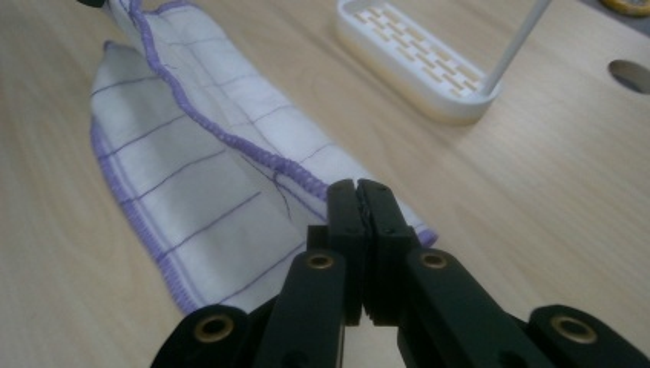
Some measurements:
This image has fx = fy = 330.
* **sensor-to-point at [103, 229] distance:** 20 cm.
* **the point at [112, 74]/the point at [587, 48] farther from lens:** The point at [587, 48].
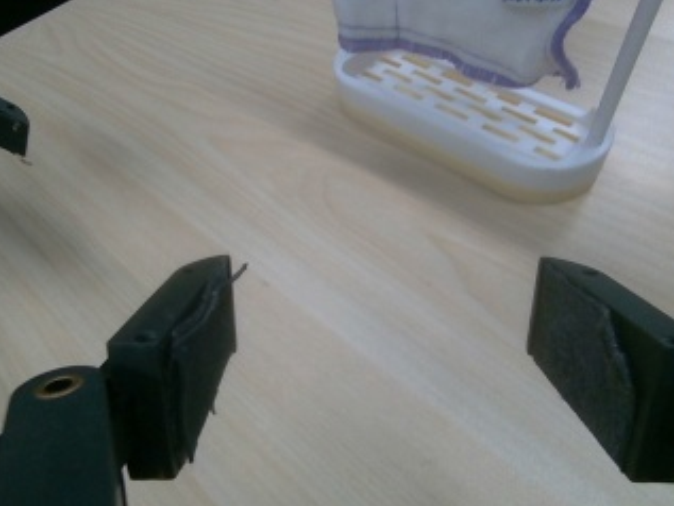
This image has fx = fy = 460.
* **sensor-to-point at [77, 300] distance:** 23 cm.
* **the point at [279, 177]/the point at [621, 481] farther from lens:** The point at [279, 177].
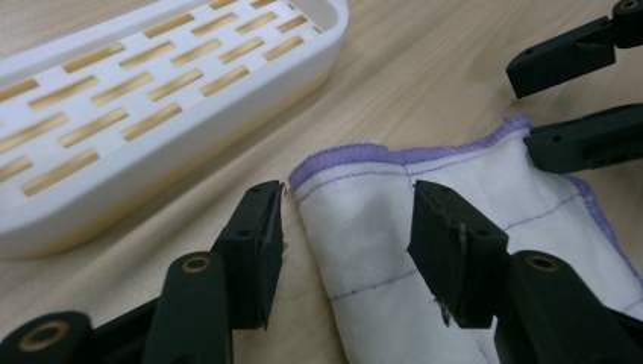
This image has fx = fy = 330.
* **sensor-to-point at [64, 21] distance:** 14 cm.
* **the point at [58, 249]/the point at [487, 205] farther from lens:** The point at [487, 205].
